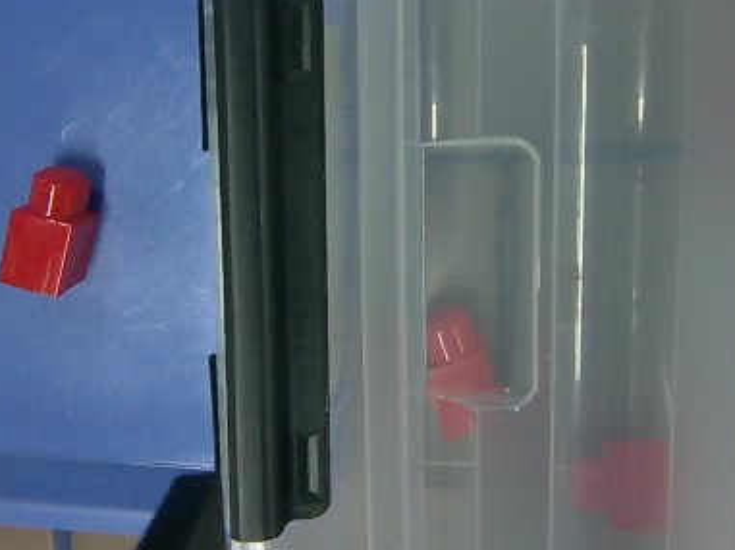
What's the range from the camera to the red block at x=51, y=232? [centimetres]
42.0cm or so.
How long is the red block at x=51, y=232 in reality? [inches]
Probably 2.4in.
